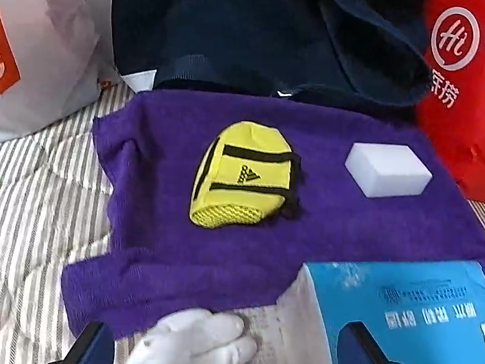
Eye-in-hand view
To make the blue tissue pack at pixel (x=415, y=329) as far from the camera as the yellow mini pouch at pixel (x=244, y=184), which way would the blue tissue pack at pixel (x=415, y=329) need to move, toward the camera or away from the camera?
Away from the camera

If a person described the blue tissue pack at pixel (x=415, y=329) as being to the left of the yellow mini pouch at pixel (x=244, y=184) here, did they get it right?
No

With a depth crop keeping only points farther than some threshold, which of the white sponge at pixel (x=388, y=170) or the blue tissue pack at pixel (x=415, y=329) could be kept while the other is removed?
The white sponge

If a finger tracing straight across the picture must touch the yellow mini pouch at pixel (x=244, y=184) before the white sponge at pixel (x=388, y=170), does it start from the right or left?
Left

Stitching this image onto the left end of a panorama, would the white sponge at pixel (x=388, y=170) sit nearer the stitch line than the far edge?
Yes

